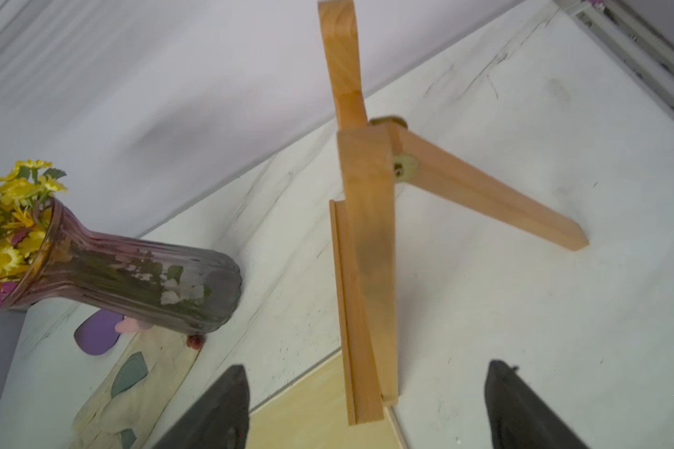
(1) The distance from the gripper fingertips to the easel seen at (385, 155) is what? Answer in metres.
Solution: 0.063 metres.
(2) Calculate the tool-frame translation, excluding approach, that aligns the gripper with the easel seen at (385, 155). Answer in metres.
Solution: Right 0.005 metres, up 0.059 metres.
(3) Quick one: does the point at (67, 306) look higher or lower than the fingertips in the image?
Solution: Higher.
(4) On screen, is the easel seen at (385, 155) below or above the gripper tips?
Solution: Above.
